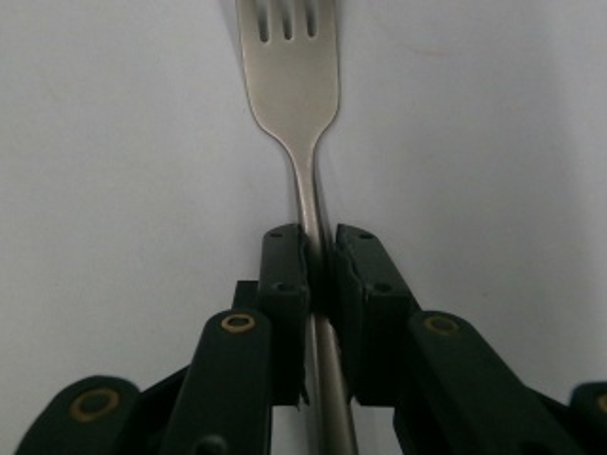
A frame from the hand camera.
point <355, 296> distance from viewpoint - 74 millimetres.
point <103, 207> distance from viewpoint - 102 millimetres.
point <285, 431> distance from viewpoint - 93 millimetres.
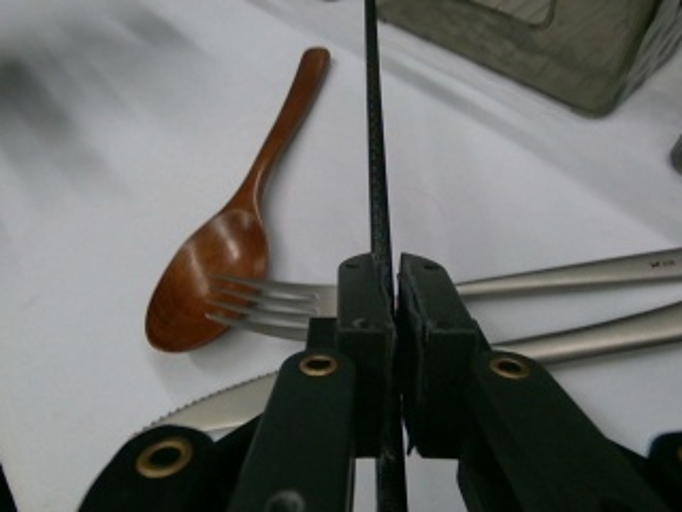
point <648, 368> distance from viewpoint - 146 millimetres.
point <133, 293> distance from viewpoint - 196 millimetres.
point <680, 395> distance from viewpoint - 140 millimetres.
